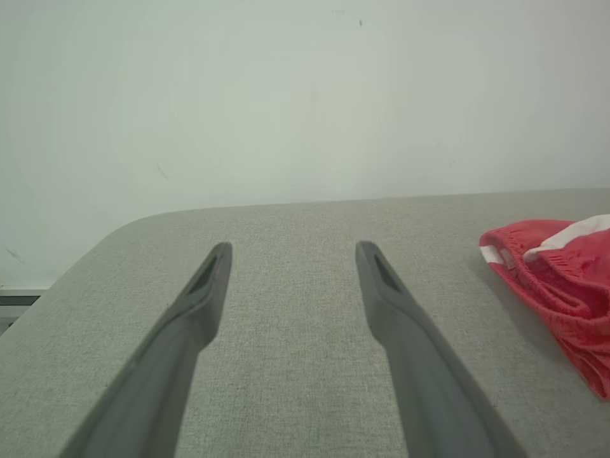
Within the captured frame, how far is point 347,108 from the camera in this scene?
582mm

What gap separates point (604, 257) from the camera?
25.1 cm

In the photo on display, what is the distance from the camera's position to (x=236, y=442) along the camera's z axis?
0.187m

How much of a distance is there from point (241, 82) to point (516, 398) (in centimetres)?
58.5

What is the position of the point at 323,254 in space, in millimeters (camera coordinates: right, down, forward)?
(21, 29, 347)

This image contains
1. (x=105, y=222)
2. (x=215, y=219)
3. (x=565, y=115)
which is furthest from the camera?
(x=105, y=222)

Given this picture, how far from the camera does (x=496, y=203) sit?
43.6 centimetres

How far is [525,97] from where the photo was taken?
1.860 ft

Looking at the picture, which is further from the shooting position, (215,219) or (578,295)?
(215,219)

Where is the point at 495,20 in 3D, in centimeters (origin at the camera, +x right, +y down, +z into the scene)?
(31.0, -33.9, 51.4)

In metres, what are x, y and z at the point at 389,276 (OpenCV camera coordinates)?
(0.025, 0.014, 0.094)

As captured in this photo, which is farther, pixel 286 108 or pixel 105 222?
pixel 105 222

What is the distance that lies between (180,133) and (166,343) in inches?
24.50

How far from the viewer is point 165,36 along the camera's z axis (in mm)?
536

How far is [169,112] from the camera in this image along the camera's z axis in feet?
1.946

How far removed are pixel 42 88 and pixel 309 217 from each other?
0.606 meters

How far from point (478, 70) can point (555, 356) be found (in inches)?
19.93

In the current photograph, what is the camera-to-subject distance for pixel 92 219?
71.1cm

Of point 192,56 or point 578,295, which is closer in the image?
point 578,295

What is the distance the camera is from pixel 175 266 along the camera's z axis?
35.9cm

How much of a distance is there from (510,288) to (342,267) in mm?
146

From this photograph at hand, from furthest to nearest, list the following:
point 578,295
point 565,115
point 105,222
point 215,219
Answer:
1. point 105,222
2. point 565,115
3. point 215,219
4. point 578,295

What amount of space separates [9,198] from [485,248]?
3.195 feet
